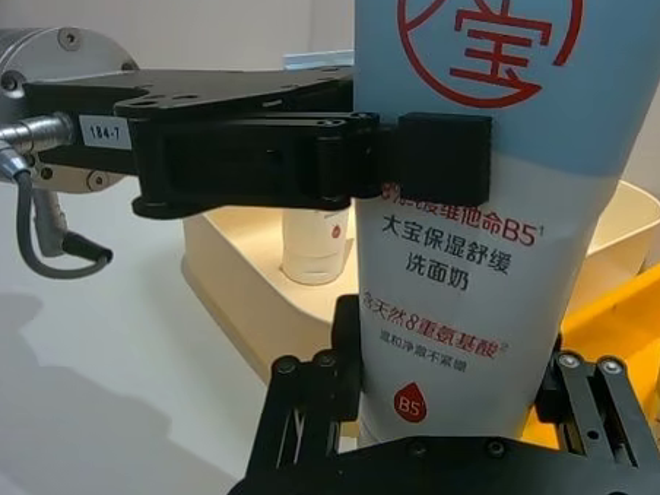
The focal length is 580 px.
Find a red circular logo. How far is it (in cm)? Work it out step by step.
Location: (508, 38)
Endpoints: (397, 8), (583, 8)
Apparent size = 583 − 397 = 186 px
True size ≈ 3.7 cm
Distance = focal length × true size ÷ apparent size = 580 × 3.7 ÷ 186 = 11.5 cm
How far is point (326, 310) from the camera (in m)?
0.43
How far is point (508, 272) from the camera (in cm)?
12.6
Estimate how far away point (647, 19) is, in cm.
10.2
